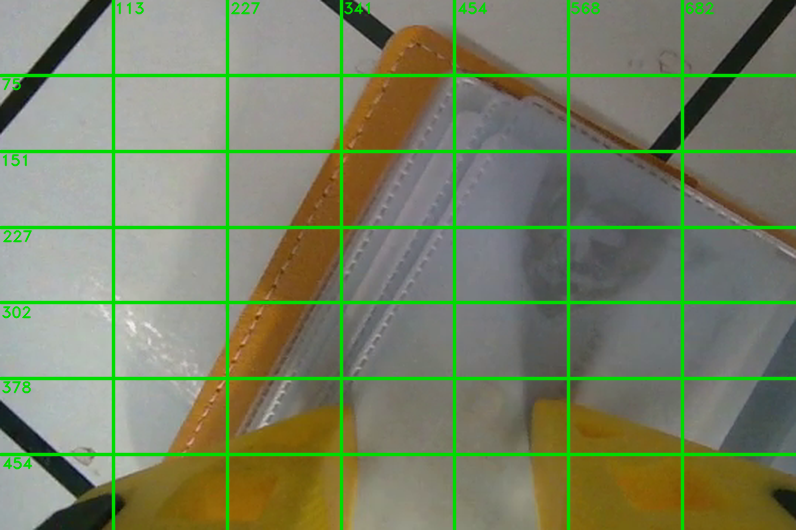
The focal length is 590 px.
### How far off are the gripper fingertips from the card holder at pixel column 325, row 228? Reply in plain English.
Measured from the fingertips, the card holder at pixel column 325, row 228 is 4.1 centimeters away.

